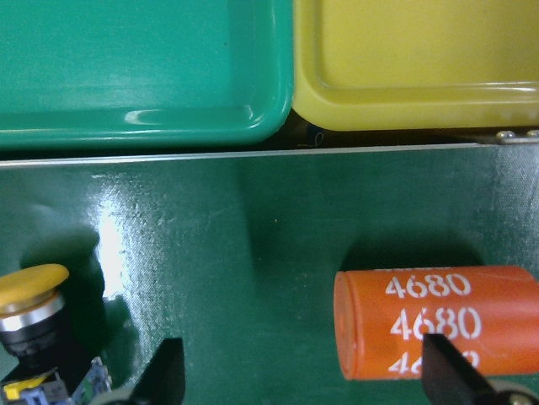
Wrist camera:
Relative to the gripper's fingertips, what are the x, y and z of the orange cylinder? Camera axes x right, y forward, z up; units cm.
[7.5, 0.0, 1.5]
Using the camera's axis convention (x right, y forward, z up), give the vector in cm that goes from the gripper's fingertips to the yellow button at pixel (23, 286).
[-12.0, 1.0, 2.1]
